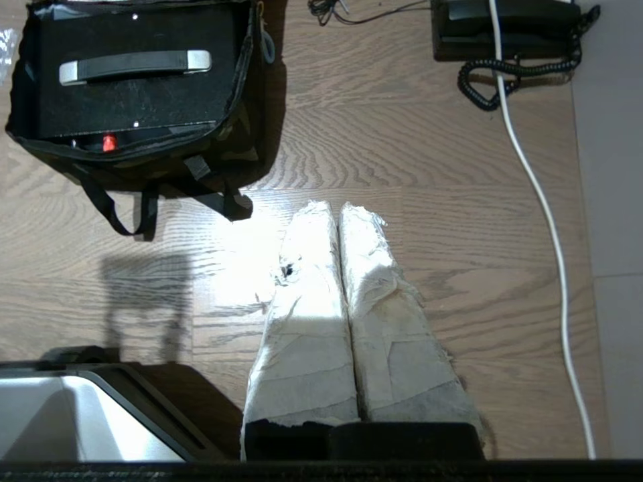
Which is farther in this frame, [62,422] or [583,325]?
[583,325]

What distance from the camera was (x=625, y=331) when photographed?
60.7cm

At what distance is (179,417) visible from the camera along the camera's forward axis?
1.491 feet

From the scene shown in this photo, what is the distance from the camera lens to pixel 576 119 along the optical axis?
0.70 m

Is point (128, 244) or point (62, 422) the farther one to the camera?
point (128, 244)

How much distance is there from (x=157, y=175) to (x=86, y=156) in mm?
112

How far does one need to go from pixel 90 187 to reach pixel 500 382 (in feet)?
2.10

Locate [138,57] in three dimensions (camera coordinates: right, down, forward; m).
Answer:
(-0.234, -0.234, 0.537)

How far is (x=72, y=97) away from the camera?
53.7 cm

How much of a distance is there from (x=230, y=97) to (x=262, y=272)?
0.879 feet

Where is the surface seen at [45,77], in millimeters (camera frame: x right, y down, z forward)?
(-358, -213, 538)

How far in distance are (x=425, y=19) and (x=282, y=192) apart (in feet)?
1.21

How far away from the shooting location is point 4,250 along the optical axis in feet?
2.17

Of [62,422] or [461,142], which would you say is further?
[461,142]

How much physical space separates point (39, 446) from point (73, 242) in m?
0.36

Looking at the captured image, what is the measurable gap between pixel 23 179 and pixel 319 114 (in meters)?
0.49

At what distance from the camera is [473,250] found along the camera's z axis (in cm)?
67.4

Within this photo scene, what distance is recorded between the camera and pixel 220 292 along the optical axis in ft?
2.17

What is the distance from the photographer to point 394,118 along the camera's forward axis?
2.293ft

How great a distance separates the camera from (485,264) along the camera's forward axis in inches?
26.44

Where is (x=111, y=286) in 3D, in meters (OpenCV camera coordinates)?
(-0.330, 0.071, 0.658)
